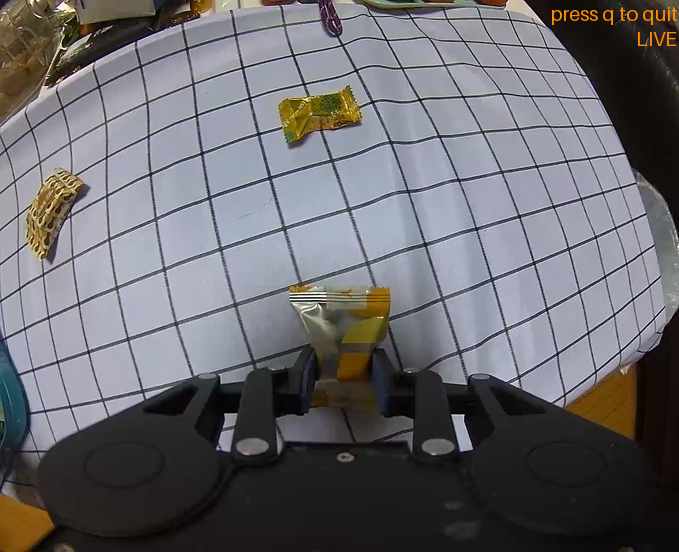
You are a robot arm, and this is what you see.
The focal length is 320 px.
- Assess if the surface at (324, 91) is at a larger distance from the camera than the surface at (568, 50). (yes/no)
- no
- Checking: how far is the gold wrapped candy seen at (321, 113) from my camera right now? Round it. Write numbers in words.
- eighteen centimetres
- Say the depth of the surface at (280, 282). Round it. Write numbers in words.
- eighteen centimetres
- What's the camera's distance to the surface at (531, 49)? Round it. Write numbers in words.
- twenty-three centimetres
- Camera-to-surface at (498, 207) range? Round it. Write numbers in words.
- twenty centimetres
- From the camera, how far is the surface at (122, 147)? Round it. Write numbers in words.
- eighteen centimetres
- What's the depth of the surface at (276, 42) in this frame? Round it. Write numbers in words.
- twenty centimetres
